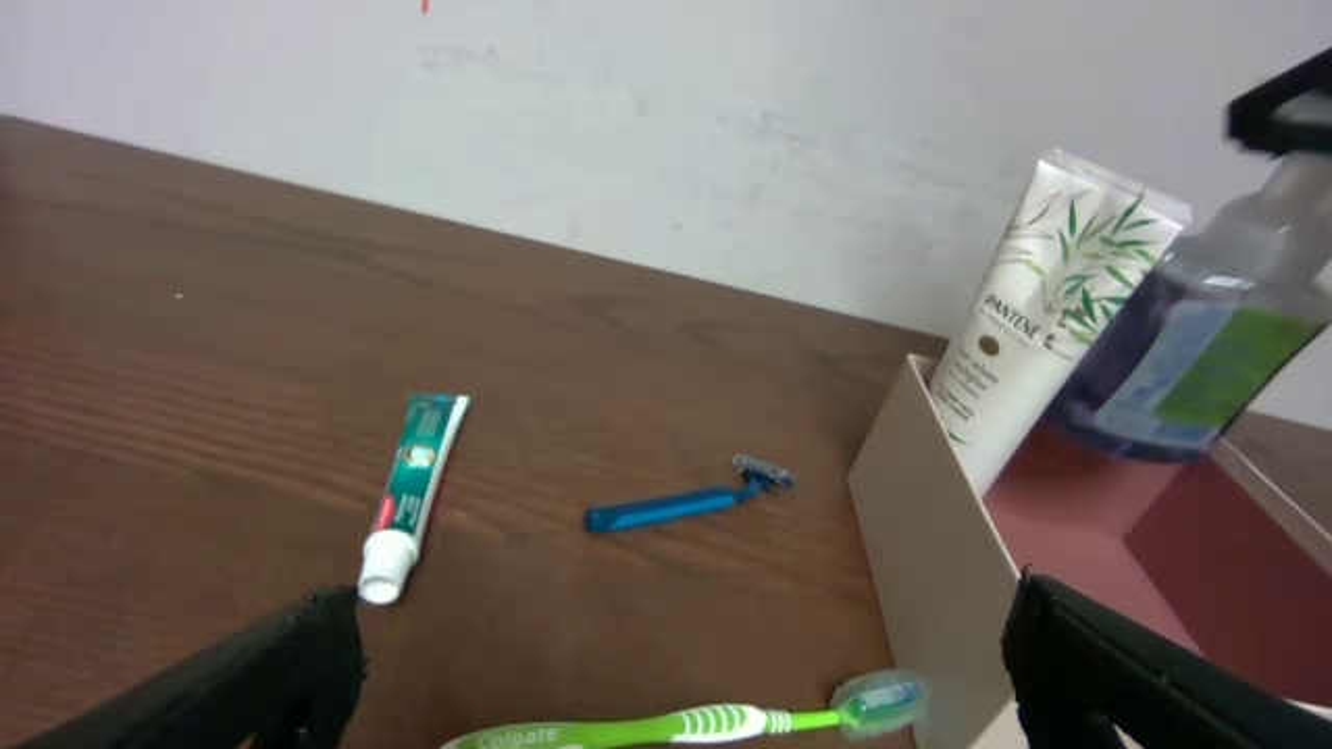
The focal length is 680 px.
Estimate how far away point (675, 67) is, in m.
0.529
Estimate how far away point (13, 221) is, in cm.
43.0
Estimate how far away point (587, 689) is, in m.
0.262
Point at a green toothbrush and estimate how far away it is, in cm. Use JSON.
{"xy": [881, 698], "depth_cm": 27.0}
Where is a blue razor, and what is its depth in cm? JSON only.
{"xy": [764, 477], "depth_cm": 39.3}
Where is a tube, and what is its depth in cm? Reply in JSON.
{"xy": [1093, 227], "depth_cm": 28.0}
